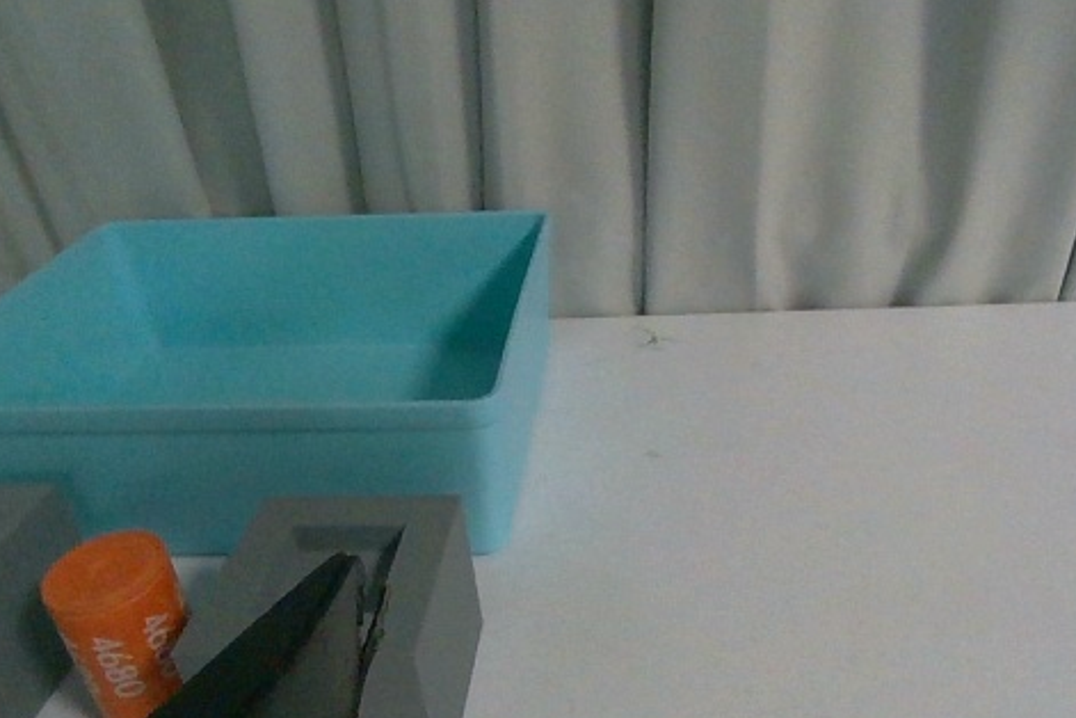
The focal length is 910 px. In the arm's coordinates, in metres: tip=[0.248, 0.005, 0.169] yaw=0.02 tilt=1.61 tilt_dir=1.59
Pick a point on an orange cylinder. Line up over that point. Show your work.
Orange cylinder: at (115, 627)
Where the gripper would land: below the picture
Gap right in the picture ≈ -0.214 m
Gap up in the picture ≈ 0.185 m
Picture right, in the arm's axes = (cos(yaw), sin(yaw)) = (cos(0.02), sin(0.02)) = (1.000, 0.020)
Picture up, in the arm's axes = (-sin(yaw), cos(yaw)) = (-0.020, 1.000)
Move = gap right * picture right + gap up * picture up = -0.214 * (1.000, 0.020) + 0.185 * (-0.020, 1.000) = (-0.218, 0.181) m
Goal = tip + move = (0.248, 0.005) + (-0.218, 0.181) = (0.030, 0.186) m
Distance to move = sqrt((-0.218)^2 + 0.181^2) = 0.283 m
Lined up to begin with (within 0.02 m)? 0.283 >= 0.02, so no
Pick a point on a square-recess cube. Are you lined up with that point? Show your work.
Square-recess cube: at (391, 627)
Where the gripper would land: below the picture
Gap right in the picture ≈ -0.100 m
Gap up in the picture ≈ 0.170 m
Picture right, in the arm's axes = (cos(yaw), sin(yaw)) = (cos(0.02), sin(0.02)) = (1.000, 0.020)
Picture up, in the arm's axes = (-sin(yaw), cos(yaw)) = (-0.020, 1.000)
Move = gap right * picture right + gap up * picture up = -0.100 * (1.000, 0.020) + 0.170 * (-0.020, 1.000) = (-0.103, 0.168) m
Goal = tip + move = (0.248, 0.005) + (-0.103, 0.168) = (0.145, 0.173) m
Distance to move = sqrt((-0.103)^2 + 0.168^2) = 0.197 m
Lined up (within 0.02 m)? 0.197 >= 0.02, so no
